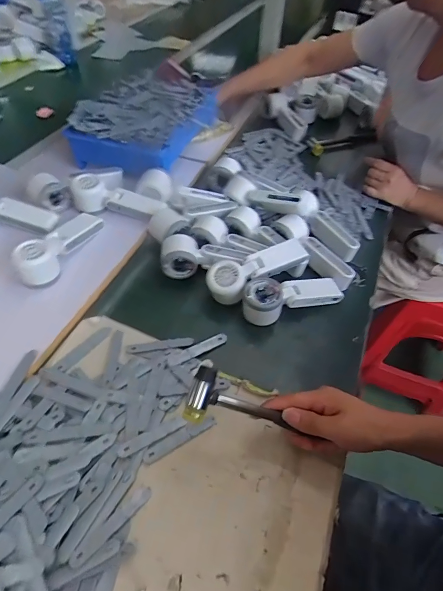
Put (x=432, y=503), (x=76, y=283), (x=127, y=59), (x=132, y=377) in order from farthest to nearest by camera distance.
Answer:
(x=127, y=59), (x=432, y=503), (x=76, y=283), (x=132, y=377)

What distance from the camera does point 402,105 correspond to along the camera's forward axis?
2.191ft

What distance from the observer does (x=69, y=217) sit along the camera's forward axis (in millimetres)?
641

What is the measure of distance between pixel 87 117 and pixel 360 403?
68.6 cm

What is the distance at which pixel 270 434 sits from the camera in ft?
1.474

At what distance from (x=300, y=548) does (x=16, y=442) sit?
0.330 meters

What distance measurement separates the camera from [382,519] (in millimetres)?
520

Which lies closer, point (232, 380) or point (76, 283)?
point (232, 380)

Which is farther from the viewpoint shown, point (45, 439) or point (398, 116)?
point (398, 116)

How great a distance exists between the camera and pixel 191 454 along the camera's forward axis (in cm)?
43.0

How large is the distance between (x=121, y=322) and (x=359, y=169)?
0.540m

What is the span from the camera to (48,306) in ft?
2.210

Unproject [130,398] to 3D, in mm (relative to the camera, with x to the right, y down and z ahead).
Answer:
(-116, 131, 458)

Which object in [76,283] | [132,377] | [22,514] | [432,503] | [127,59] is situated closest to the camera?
[22,514]

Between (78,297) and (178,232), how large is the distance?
0.800 ft

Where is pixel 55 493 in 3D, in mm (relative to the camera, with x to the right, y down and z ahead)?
(-174, 208, 376)

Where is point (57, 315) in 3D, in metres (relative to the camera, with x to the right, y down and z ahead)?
(-0.311, 0.038, 0.682)

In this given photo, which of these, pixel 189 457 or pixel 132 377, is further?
pixel 132 377

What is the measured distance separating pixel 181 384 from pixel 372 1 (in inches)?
52.76

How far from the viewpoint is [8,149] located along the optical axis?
1049mm

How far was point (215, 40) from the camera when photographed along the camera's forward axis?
146.7cm

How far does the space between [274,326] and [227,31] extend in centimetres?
132.2

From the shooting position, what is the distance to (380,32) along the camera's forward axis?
25.29 inches
